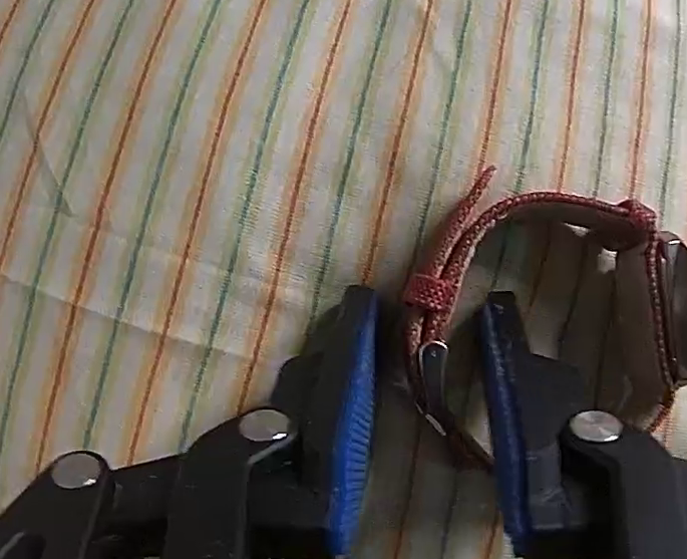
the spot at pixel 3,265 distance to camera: 11.3 centimetres
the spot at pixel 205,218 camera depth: 11.8 centimetres
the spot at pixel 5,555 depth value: 6.1 centimetres
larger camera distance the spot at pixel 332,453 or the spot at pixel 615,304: the spot at pixel 615,304
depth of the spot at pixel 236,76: 12.1 centimetres
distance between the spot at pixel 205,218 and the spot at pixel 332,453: 5.6 centimetres
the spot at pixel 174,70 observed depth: 11.9 centimetres
